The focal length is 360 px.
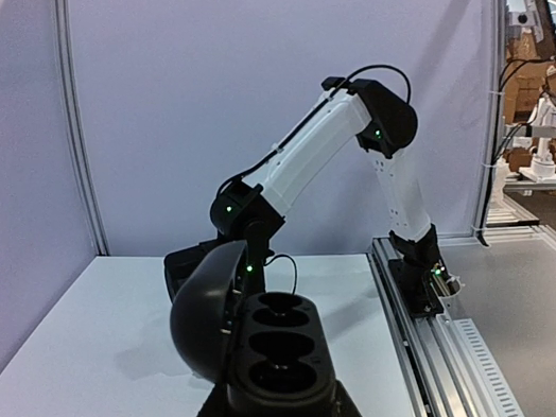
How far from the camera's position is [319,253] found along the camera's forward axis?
915 millimetres

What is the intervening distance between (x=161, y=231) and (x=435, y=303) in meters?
0.677

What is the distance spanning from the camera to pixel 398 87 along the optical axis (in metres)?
0.752

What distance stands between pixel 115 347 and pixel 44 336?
0.563ft

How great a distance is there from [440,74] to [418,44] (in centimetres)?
8.8

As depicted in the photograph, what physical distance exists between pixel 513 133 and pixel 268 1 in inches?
25.92

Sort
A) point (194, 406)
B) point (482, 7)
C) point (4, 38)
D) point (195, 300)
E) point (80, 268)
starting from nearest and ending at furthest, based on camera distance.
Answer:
1. point (195, 300)
2. point (194, 406)
3. point (4, 38)
4. point (482, 7)
5. point (80, 268)

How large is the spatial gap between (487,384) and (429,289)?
24.0 centimetres

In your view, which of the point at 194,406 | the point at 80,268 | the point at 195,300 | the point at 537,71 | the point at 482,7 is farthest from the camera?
the point at 537,71

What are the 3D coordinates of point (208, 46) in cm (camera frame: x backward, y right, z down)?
(-73.6, -15.3, -35.8)

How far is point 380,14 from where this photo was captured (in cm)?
69.1

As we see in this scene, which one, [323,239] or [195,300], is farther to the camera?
[323,239]

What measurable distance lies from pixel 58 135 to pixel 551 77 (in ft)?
15.016

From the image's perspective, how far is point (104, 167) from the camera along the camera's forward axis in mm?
852

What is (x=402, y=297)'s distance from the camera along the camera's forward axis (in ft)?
2.206

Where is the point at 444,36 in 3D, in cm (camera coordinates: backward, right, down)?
(-69.8, 37.6, -38.9)

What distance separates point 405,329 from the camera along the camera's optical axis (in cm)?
59.3

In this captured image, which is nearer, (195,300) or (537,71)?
(195,300)

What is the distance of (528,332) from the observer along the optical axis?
1.745 feet

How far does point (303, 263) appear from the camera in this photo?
32.56 inches

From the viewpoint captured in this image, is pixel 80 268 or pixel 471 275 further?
pixel 80 268

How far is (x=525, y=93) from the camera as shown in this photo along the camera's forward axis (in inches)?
122.43

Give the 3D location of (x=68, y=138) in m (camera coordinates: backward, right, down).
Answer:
(-0.799, -0.529, -0.177)
